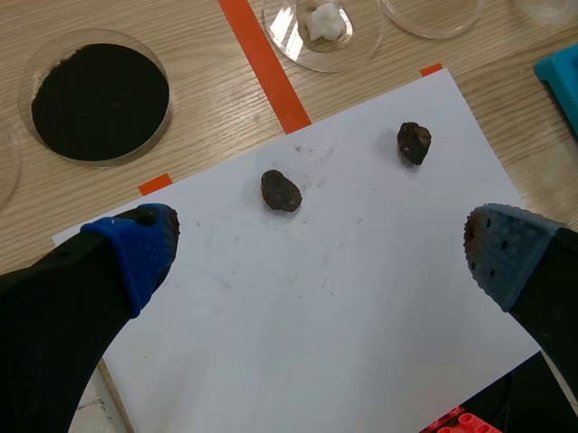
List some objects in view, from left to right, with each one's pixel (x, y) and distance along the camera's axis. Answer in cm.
1. petri dish: [10, 163], 21.2 cm
2. black powder: [103, 101], 22.5 cm
3. petri dish: [139, 115], 22.6 cm
4. blue plastic object: [145, 253], 9.2 cm
5. dark brown rock: [278, 192], 21.7 cm
6. petri dish: [284, 21], 25.6 cm
7. white paper sheet: [319, 280], 22.8 cm
8. white cotton piece: [327, 23], 24.7 cm
9. dark brown rock: [414, 140], 23.7 cm
10. blue plastic object: [504, 244], 9.3 cm

